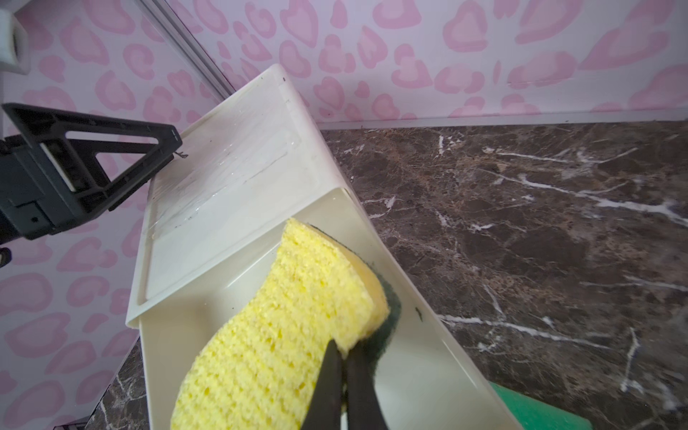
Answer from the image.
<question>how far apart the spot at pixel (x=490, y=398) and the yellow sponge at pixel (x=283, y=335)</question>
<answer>13.0 cm</answer>
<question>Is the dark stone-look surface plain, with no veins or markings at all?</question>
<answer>No, it has white veins</answer>
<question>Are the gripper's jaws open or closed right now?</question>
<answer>Mostly closed</answer>
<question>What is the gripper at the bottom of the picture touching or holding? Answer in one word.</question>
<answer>Sponge</answer>
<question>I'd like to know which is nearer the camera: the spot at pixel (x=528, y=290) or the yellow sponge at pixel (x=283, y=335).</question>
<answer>The yellow sponge at pixel (x=283, y=335)</answer>
